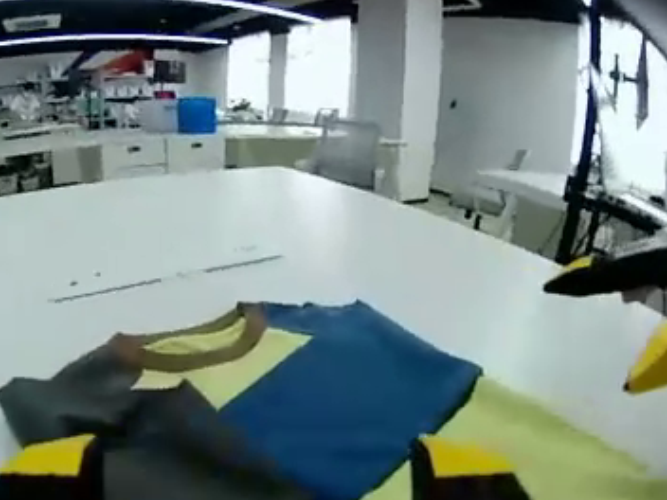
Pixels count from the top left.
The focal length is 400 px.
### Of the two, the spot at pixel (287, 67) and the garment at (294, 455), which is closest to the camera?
the garment at (294, 455)

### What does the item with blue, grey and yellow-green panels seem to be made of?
It seems to be made of soft fabric.

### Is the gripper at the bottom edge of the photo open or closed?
It is open, with its two fingers spread well apart.

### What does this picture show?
A multicoloured shirt lies on a white table in a bright office or lab, with black and yellow gripper fingers showing at the bottom edge and another black and yellow gripper on the right.

